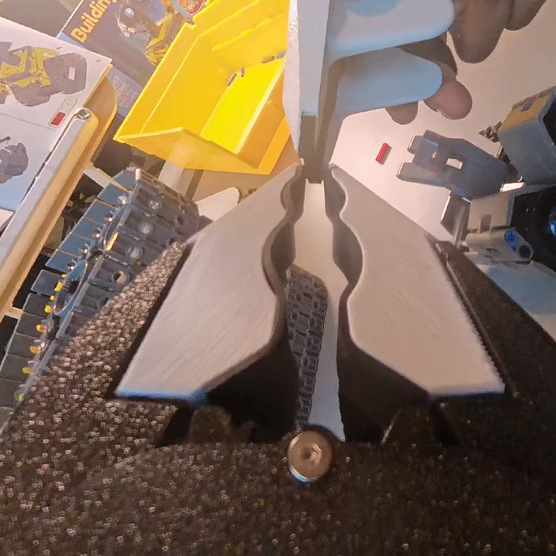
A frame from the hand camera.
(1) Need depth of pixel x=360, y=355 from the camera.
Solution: Around 2.9 in
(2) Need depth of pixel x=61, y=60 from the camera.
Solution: Around 14.6 in
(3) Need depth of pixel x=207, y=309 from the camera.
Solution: Around 3.3 in
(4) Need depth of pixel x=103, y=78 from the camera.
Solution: Around 15.1 in
